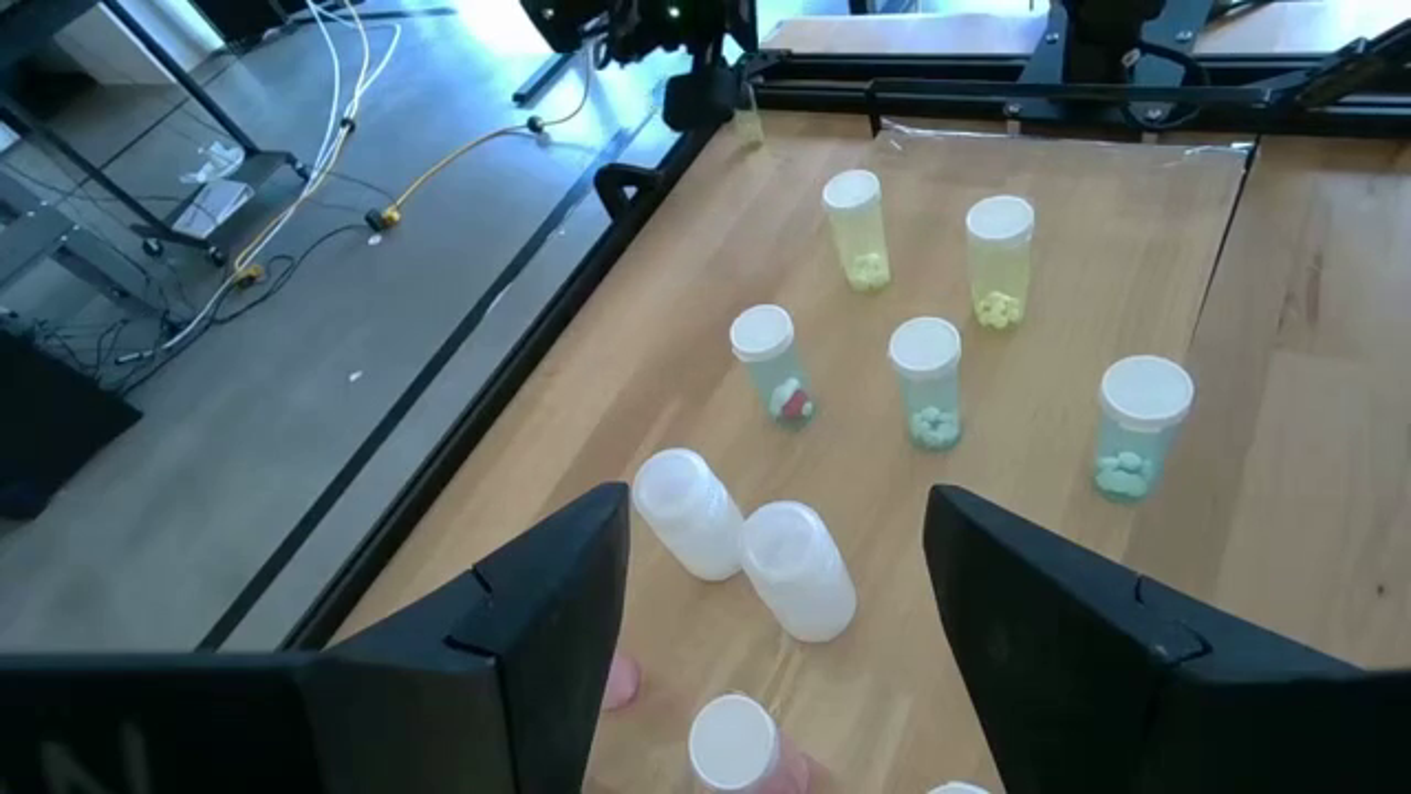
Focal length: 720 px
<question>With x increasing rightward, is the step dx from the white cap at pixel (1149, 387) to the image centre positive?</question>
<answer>no</answer>
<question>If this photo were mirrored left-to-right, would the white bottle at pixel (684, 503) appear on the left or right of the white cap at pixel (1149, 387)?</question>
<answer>right</answer>
